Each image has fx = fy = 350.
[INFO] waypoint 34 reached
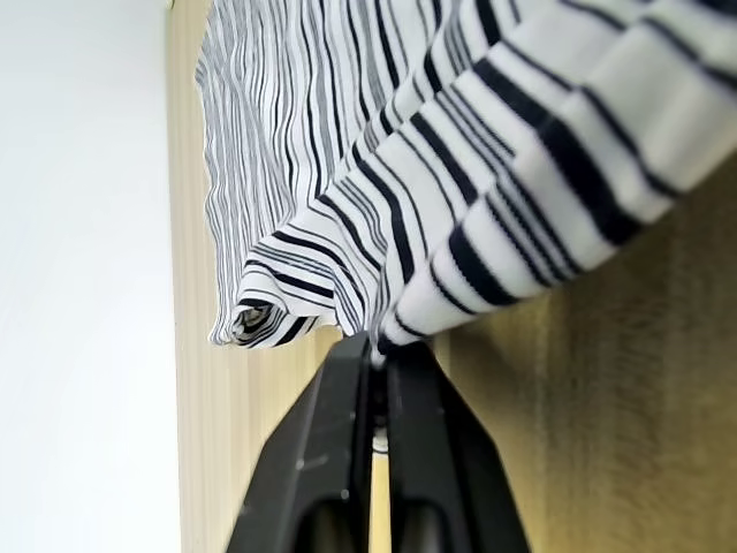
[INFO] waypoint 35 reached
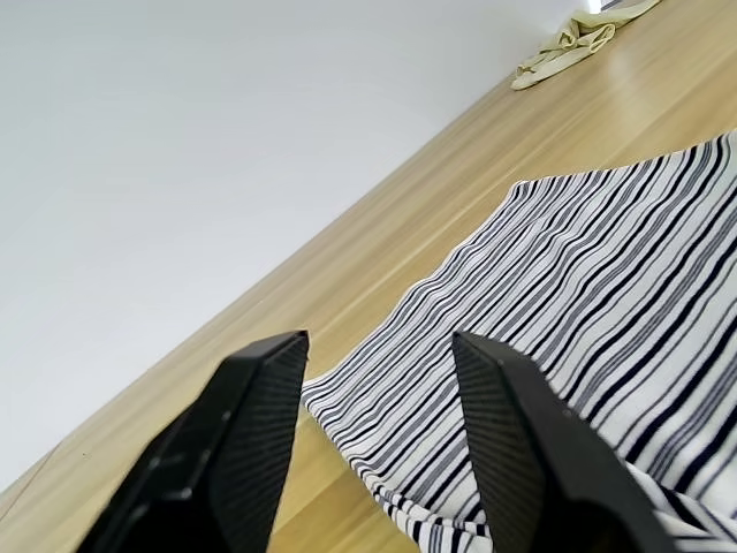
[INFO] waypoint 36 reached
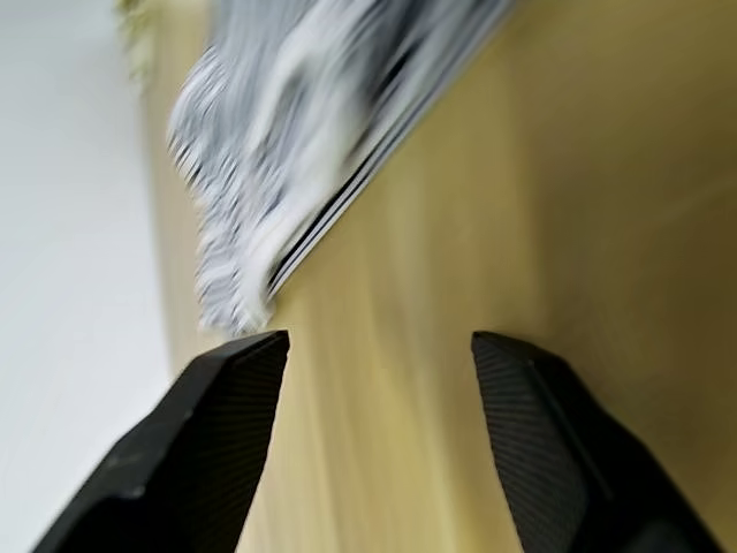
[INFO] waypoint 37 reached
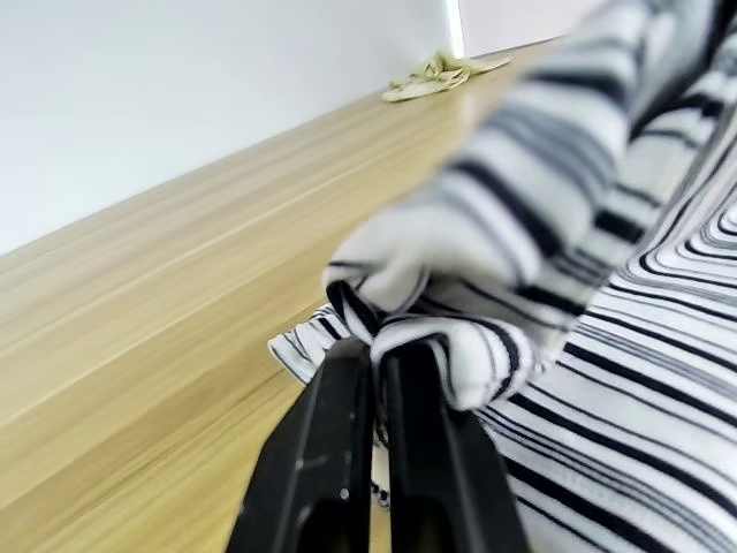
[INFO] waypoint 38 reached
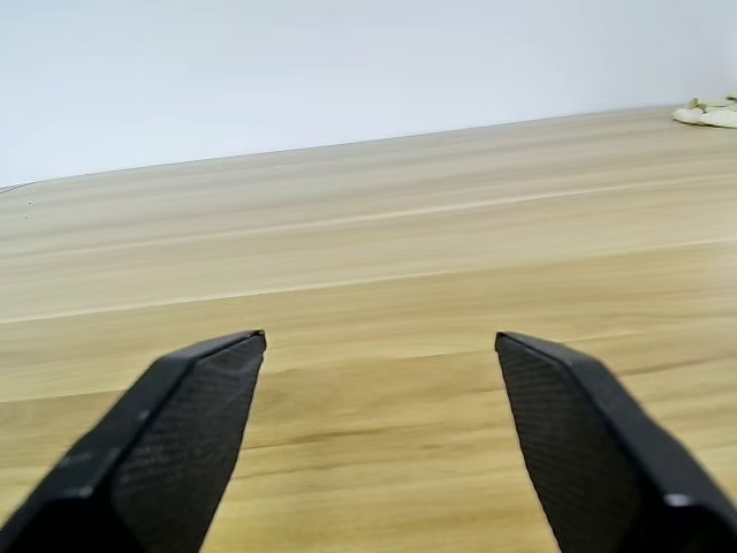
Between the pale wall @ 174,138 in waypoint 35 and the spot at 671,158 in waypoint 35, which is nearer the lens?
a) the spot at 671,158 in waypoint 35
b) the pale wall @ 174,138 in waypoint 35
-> a
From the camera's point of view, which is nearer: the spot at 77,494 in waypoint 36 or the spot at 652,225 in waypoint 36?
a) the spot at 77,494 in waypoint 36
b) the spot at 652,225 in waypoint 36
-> a
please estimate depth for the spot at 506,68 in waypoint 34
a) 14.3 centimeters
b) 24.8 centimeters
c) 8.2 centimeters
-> c
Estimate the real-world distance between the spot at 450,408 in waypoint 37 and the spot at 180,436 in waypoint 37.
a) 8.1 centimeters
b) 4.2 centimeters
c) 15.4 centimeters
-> c
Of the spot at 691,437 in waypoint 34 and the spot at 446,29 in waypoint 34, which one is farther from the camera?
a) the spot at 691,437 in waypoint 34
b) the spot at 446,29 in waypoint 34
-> b
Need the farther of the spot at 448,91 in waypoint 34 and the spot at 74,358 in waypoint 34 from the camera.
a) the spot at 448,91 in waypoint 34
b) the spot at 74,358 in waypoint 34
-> b
